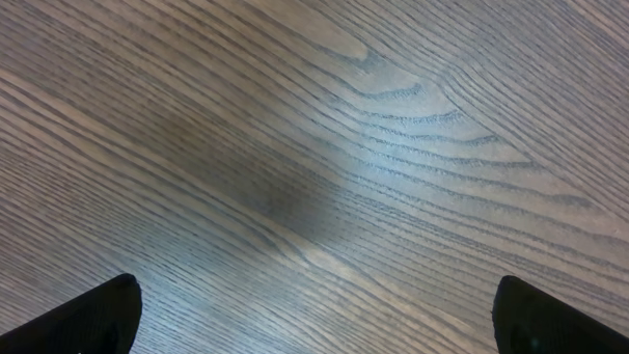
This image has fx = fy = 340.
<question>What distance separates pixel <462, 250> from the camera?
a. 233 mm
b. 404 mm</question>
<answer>a.</answer>
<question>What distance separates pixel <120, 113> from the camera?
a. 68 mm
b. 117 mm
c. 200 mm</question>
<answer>c.</answer>
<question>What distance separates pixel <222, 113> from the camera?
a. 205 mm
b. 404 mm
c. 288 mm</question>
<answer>a.</answer>
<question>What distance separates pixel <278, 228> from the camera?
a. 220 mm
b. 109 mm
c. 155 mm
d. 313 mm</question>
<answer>a.</answer>
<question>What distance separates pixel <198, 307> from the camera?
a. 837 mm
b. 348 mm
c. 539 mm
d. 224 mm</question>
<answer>d.</answer>
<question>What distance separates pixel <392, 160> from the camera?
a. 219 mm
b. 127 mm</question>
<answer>a.</answer>
